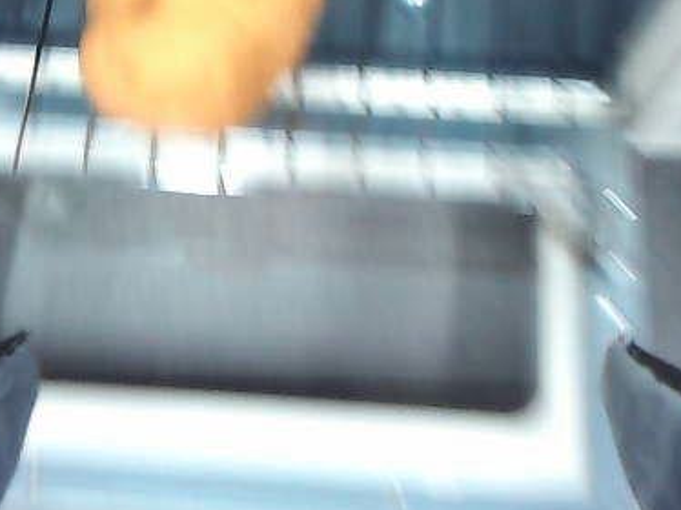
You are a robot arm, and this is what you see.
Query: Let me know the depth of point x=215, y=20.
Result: 23.3 cm.
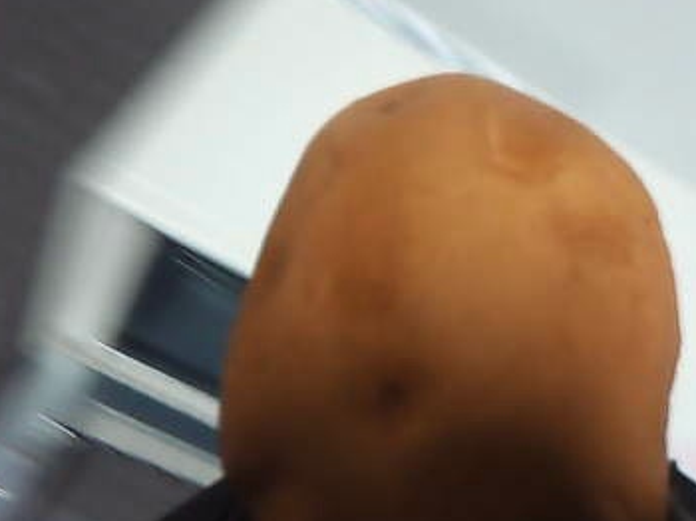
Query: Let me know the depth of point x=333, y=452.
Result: 9.7 cm.
